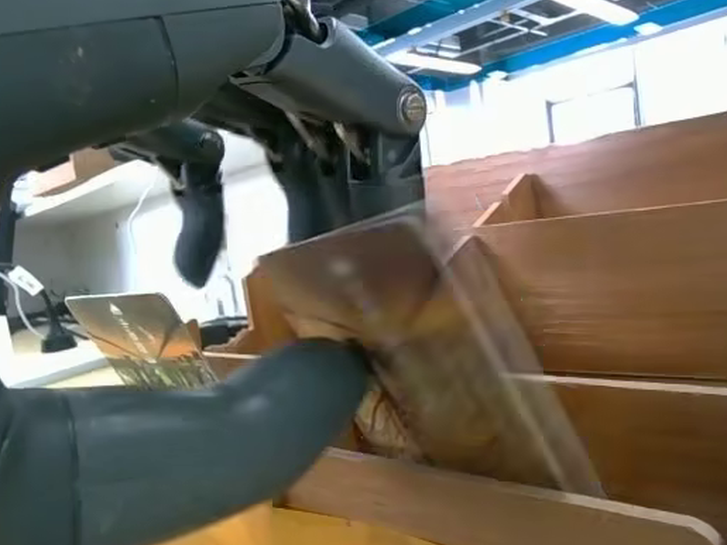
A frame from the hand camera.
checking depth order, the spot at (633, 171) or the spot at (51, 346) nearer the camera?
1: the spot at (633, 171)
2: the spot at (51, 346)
1
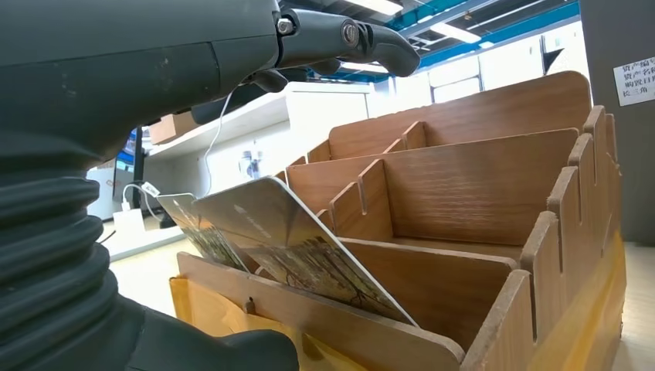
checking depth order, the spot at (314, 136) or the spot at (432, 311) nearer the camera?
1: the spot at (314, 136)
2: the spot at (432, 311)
2
